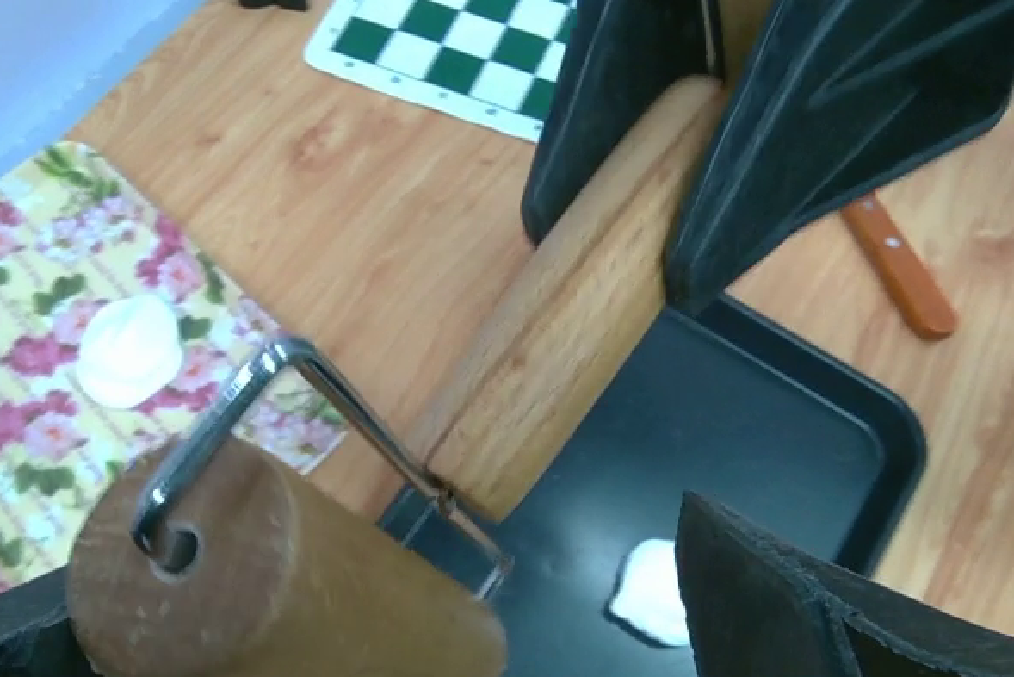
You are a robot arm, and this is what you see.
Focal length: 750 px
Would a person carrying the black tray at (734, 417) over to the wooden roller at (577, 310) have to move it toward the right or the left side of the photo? Left.
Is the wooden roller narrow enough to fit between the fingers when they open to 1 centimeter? No.
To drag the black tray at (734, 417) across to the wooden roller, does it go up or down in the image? Up.
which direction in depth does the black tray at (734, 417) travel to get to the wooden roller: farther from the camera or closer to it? Closer.
